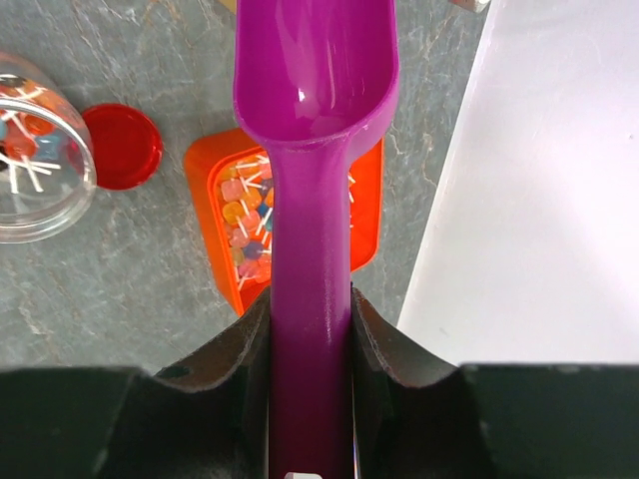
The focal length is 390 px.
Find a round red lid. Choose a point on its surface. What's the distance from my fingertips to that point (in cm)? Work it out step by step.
Where the fingertips would meet: pixel (312, 295), depth ≈ 14.9 cm
Round red lid: pixel (125, 137), depth ≈ 29.6 cm
Forward = object depth - fingertip depth = 29.6 - 14.9 = 14.7 cm
Right of the fingertips ≈ -14.5 cm
Down from the fingertips ≈ -10.0 cm
Distance = √(forward² + right² + down²) = √(14.7² + (-14.5)² + (-10.0)²) = 22.9 cm
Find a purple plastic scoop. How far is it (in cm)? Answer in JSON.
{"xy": [285, 95], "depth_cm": 14.3}
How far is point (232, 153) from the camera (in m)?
0.308
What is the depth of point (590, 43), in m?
0.421
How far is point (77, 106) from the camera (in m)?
0.272
